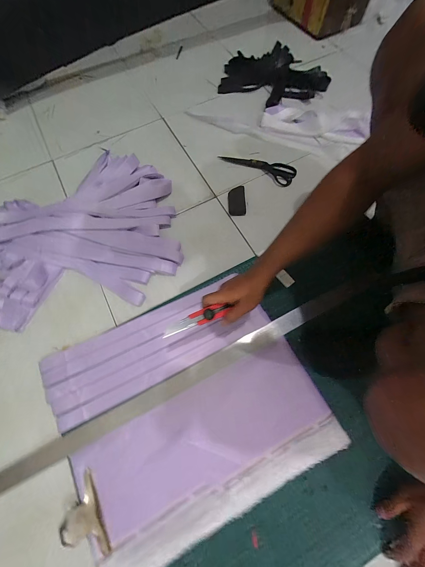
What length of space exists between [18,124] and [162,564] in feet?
4.084

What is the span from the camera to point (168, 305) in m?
0.544

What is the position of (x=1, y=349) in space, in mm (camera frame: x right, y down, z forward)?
(-493, 154, 520)

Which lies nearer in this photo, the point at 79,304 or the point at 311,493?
the point at 311,493

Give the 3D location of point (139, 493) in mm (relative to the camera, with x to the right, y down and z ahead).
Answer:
(-138, 396, 420)

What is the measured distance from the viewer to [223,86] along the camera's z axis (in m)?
0.798

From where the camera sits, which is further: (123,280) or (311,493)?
(123,280)

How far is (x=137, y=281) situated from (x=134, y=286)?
1.7 centimetres

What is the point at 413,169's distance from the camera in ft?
1.052

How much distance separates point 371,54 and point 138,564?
1.737m

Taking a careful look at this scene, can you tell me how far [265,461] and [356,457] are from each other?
0.179m

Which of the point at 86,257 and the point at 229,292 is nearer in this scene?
the point at 229,292

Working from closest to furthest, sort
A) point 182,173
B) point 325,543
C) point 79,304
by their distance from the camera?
point 325,543 < point 79,304 < point 182,173

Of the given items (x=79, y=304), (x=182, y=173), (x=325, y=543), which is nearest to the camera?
(x=325, y=543)

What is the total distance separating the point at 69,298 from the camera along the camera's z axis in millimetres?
552

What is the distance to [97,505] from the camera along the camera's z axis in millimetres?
418

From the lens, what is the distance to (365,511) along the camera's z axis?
40.8 cm

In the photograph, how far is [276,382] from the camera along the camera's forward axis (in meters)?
0.476

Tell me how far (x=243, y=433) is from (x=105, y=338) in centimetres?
36.2

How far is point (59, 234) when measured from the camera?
54.8 cm

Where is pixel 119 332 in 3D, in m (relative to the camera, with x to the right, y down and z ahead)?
(-0.218, 0.115, 0.522)

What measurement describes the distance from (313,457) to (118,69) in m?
1.380

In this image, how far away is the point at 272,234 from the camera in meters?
0.659
